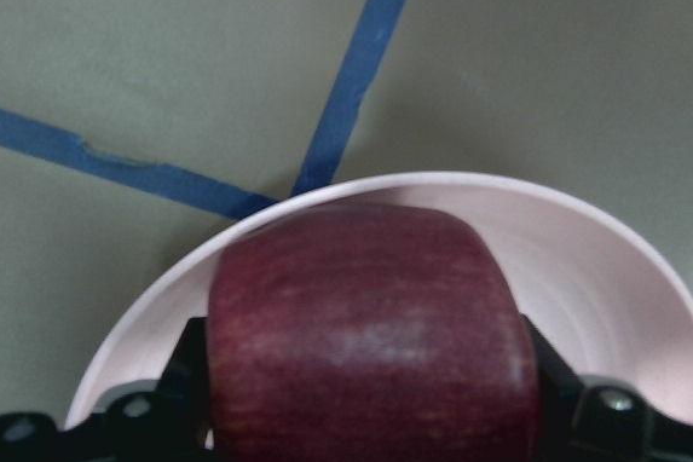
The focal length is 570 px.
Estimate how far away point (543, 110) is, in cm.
16.8
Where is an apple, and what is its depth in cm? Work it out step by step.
Position in the image: (374, 369)
Endpoints: (208, 353), (530, 345)
Size in pixels = sqrt((530 - 208)^2 + (353 - 345)^2) = 322 px
Physical size ≈ 6.6 cm
Depth = focal length * physical size / size in pixels = 570 * 6.6 / 322 = 11.7 cm
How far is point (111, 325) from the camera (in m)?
0.175
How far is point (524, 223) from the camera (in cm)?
15.9
